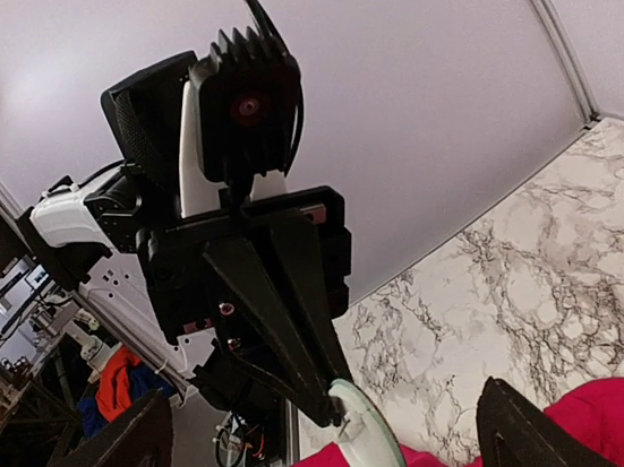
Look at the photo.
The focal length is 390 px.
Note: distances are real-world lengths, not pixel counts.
1. Between point (190, 294) and point (213, 172), what's the distance?
0.060 meters
2. I'm wondering how far point (404, 382) is from point (153, 433).
0.424 meters
3. Distance, point (546, 188) to point (567, 440)?
0.582 meters
4. From the camera's point of view, is point (530, 5) more than 1.3 meters away?
no
5. Range to point (567, 440)?
0.061 meters
6. Give me the range from the camera to point (546, 188).
0.537 meters
7. How far from the camera would you say point (213, 172) is?
0.140 meters
